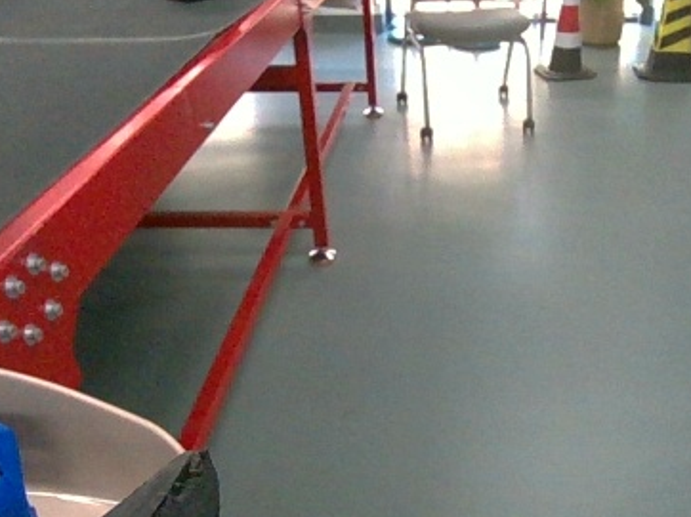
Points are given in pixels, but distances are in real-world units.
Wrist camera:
How distant is the spot at 63,403 from the spot at 319,248? Spell it out.
Answer: Two hundred fourteen centimetres
What's the camera depth reading for the spot at 42,428? Spell it out.
Answer: Thirty centimetres
Distance of the spot at 42,428 relative to the spot at 6,264? Spell it out.
Answer: Forty-four centimetres
How much is the distance from the spot at 58,258 to the spot at 317,206? Spell it out.
Answer: One hundred sixty centimetres
Compute the depth of the spot at 319,248 in camera coordinates. Spell it out.
Answer: Two hundred forty-four centimetres
Depth reading at the spot at 138,449? Spell it out.
Answer: Twenty-nine centimetres
Camera distance of the spot at 6,264? Spell it out.
Answer: Seventy centimetres
Please tell me the depth of the spot at 58,258 as seen from the camera. Spell it out.
Answer: Seventy-seven centimetres
